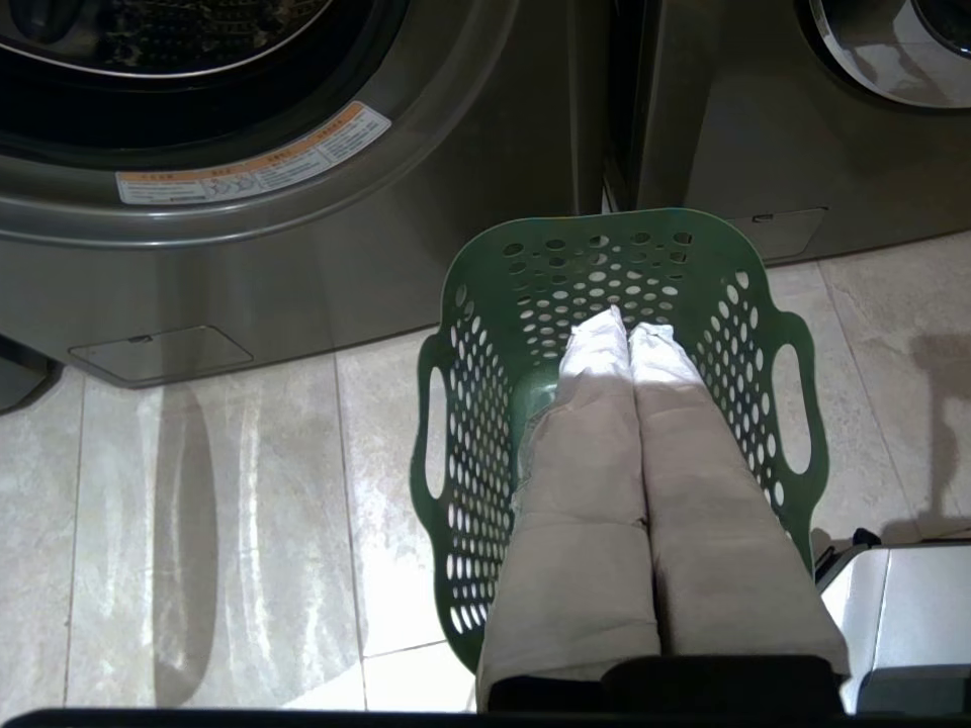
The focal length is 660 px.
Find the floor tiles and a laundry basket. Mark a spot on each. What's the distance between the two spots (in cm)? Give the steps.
Floor tiles: at (172, 526), depth ~ 78.1 cm
Laundry basket: at (484, 403), depth ~ 67.6 cm
Difference in the image plane ~ 41.4 cm
Depth difference = 78.1 - 67.6 = 10.5 cm
Total distance = sqrt(difference in the image plane**2 + depth difference**2) = sqrt(41.4**2 + 10.5**2) = 42.7 cm
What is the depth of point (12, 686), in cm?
72.6
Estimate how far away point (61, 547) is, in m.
0.776
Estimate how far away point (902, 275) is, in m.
0.872
